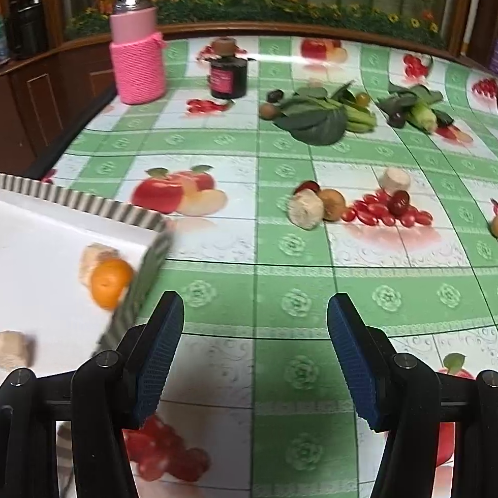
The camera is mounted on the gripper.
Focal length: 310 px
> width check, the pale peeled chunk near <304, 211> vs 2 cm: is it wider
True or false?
true
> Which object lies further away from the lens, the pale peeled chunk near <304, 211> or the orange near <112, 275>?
pale peeled chunk
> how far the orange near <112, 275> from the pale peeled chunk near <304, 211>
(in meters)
0.150
